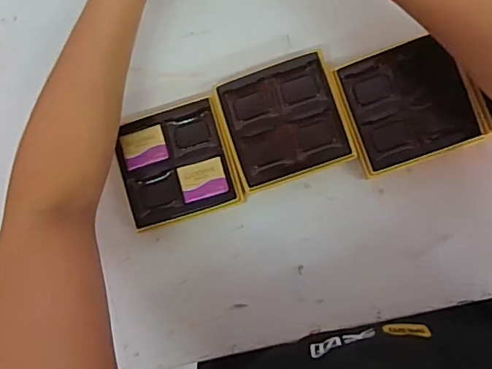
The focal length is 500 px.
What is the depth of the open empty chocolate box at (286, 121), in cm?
42.6
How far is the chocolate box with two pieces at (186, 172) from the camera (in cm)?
43.3
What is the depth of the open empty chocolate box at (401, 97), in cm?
41.5
